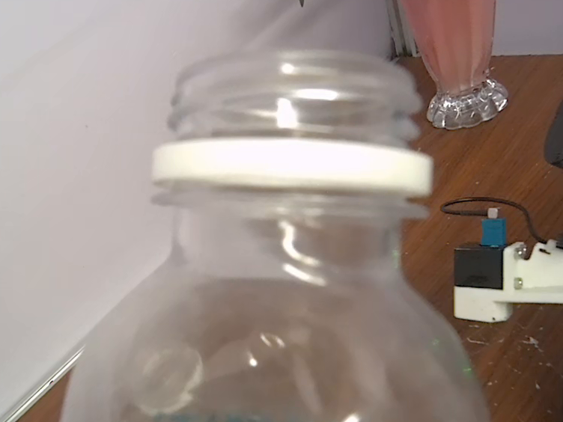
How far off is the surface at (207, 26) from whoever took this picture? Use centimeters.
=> 63.9 cm
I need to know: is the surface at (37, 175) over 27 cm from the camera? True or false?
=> True
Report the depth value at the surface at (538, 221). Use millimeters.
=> 509 mm
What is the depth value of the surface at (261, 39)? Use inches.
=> 27.5 in
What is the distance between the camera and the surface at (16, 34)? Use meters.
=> 0.491 m
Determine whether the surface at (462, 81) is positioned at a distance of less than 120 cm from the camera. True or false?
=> True
